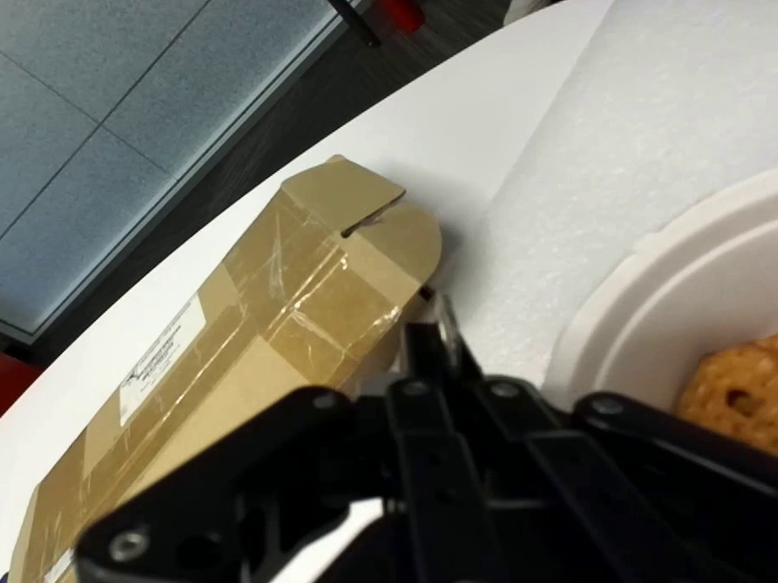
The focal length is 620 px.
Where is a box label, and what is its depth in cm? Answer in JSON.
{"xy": [165, 351], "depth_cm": 35.6}
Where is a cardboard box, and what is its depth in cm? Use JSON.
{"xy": [285, 325], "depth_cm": 26.8}
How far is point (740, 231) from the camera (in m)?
0.17
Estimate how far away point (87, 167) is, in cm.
253.4
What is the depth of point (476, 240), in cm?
29.5
